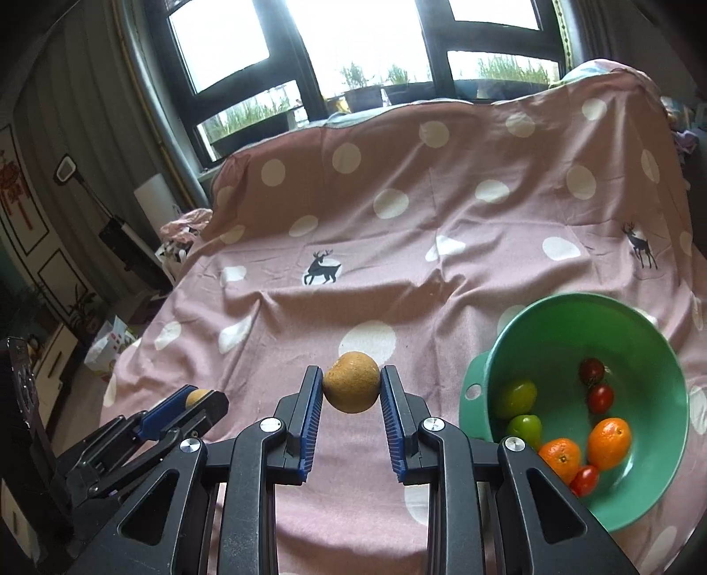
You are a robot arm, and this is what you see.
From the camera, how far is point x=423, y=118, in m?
I'd say 0.474 metres.
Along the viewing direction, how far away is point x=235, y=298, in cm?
Estimated at 41.4 centimetres.
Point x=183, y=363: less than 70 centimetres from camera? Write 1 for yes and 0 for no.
1
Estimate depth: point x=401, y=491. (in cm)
The camera is 18.2 centimetres from point x=401, y=491.
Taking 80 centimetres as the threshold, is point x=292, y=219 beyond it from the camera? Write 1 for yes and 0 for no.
0
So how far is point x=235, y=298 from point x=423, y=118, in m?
0.522 metres
